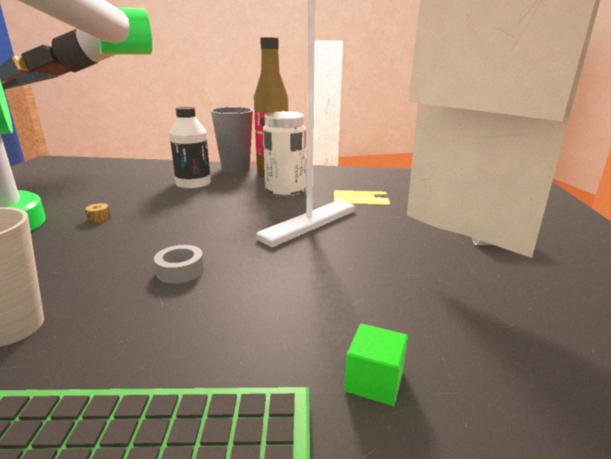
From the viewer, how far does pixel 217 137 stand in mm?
736

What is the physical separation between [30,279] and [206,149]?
38.7 cm

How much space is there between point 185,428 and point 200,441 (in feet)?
0.044

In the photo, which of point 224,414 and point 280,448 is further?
point 224,414

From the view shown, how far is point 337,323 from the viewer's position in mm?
361

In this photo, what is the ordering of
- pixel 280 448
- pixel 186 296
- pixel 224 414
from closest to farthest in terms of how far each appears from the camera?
pixel 280 448, pixel 224 414, pixel 186 296

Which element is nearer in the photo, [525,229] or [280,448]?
[280,448]

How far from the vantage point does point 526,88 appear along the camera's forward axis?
308 mm

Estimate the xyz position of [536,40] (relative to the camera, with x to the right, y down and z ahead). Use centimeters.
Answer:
(17.2, -14.1, 29.5)

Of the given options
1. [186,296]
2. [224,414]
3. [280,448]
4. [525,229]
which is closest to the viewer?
[280,448]

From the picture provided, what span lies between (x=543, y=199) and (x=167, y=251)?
369 millimetres

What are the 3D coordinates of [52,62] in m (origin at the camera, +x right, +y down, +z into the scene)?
(-0.445, -0.294, 0.723)

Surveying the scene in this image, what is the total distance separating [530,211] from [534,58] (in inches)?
5.01

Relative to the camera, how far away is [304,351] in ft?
1.080

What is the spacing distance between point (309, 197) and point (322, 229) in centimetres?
4.6

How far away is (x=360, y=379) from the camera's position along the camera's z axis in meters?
0.281

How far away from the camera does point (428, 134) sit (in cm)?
39.7

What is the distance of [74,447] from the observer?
0.239 m

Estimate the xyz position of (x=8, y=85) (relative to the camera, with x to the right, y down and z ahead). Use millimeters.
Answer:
(-574, -278, 801)

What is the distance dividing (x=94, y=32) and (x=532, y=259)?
2.384 feet

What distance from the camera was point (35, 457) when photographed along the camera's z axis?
0.230 metres

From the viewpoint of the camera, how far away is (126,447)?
23.9 centimetres

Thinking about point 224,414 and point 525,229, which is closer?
point 224,414
